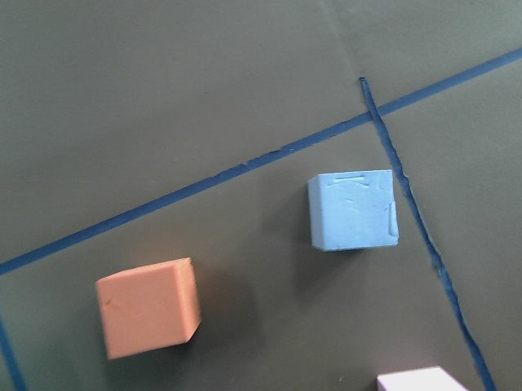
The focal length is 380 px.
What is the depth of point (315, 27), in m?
0.365
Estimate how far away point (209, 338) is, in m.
0.349
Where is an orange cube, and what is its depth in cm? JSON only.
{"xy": [149, 305], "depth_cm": 29.4}
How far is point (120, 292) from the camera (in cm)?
29.5
